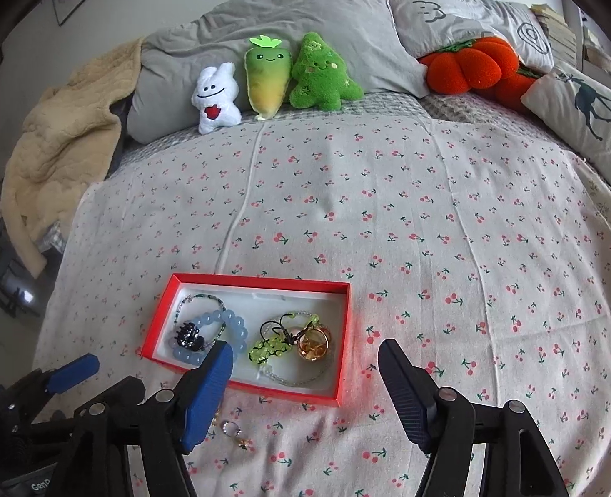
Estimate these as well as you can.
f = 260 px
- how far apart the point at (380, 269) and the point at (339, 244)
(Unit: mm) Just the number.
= 52
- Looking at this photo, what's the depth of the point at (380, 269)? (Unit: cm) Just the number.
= 25.6
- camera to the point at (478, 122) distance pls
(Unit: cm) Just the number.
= 40.7
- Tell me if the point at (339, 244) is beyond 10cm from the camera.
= yes
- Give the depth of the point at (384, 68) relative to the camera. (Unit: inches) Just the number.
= 20.5
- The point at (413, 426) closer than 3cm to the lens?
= no
